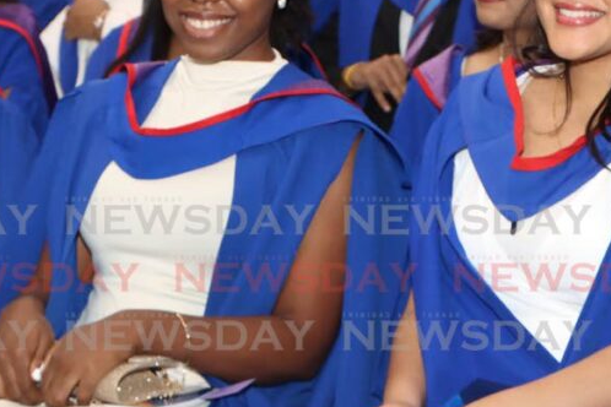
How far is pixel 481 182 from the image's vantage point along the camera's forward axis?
94.6 inches

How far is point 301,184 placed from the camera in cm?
265

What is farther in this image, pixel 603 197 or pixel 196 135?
pixel 196 135

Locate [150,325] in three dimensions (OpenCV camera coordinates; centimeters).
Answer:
(-26, 21, 255)

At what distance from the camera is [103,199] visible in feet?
8.97

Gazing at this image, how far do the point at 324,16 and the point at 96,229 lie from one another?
6.58 ft

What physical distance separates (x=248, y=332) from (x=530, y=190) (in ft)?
1.87

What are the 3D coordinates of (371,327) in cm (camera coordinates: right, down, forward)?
(12, 22, 267)

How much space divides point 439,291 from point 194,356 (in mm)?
442

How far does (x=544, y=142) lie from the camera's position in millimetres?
2389

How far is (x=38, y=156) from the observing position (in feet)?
9.43

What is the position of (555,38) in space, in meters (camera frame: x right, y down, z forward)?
(0.38, -0.25, 2.31)

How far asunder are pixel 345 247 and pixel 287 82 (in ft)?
1.10

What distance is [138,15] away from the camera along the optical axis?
4161 millimetres

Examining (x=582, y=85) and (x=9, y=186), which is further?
(x=9, y=186)

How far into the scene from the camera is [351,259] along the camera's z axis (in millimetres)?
2651

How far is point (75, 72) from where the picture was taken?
15.1ft

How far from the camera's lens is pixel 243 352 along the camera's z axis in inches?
102

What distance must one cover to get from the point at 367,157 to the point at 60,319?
636 mm

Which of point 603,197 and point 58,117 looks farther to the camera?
point 58,117

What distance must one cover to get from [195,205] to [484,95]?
21.5 inches
